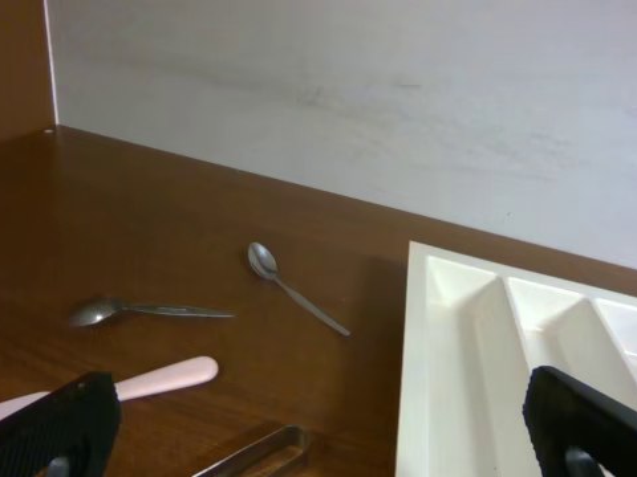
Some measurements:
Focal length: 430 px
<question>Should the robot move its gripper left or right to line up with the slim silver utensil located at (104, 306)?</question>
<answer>Left</answer>
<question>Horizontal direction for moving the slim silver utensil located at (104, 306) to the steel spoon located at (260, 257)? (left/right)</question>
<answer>Right</answer>
